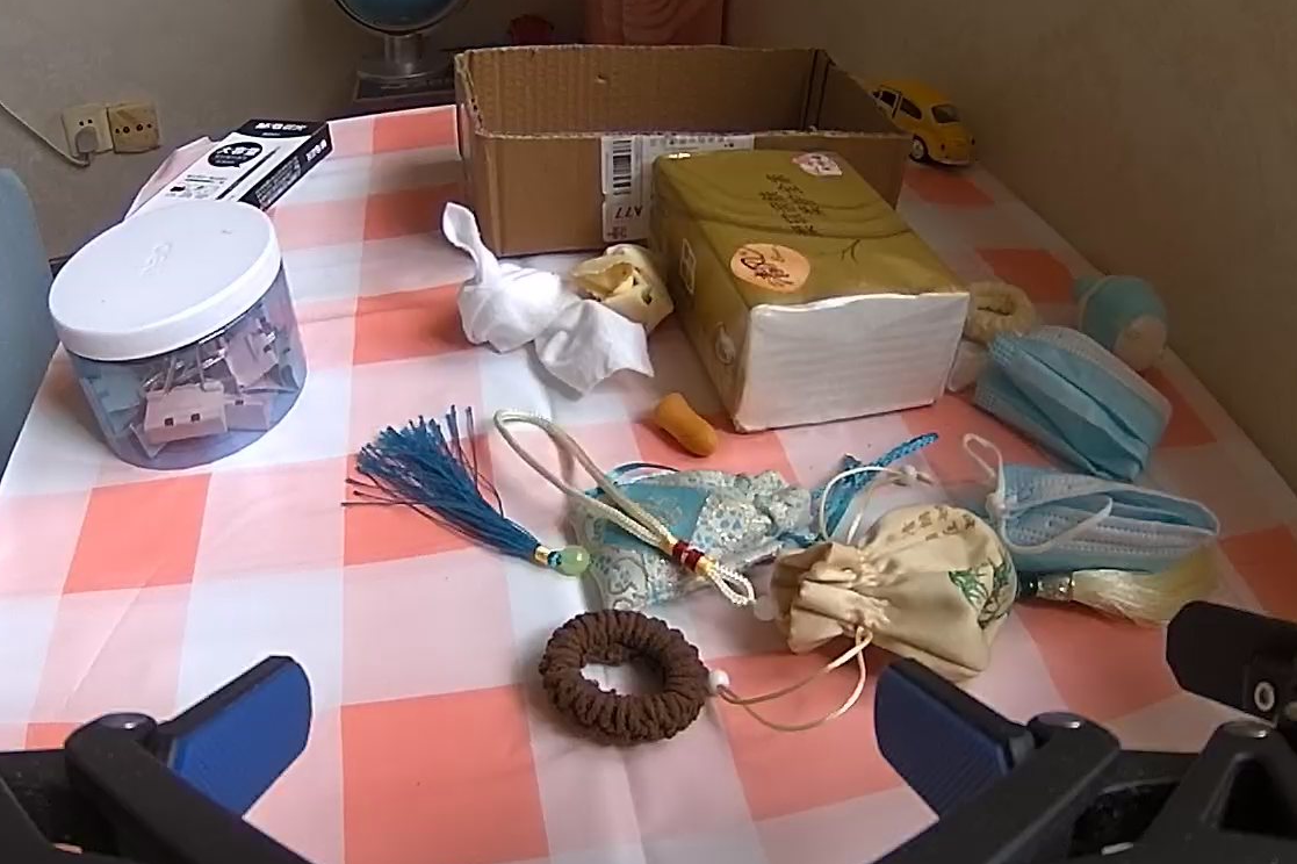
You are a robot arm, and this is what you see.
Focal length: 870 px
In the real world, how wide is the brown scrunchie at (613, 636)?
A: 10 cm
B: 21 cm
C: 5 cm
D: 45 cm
C
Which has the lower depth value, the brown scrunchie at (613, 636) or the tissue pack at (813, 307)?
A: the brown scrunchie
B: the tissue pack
A
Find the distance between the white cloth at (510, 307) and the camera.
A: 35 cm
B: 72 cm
A
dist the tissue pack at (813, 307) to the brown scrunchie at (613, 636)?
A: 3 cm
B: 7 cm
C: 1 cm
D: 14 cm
D
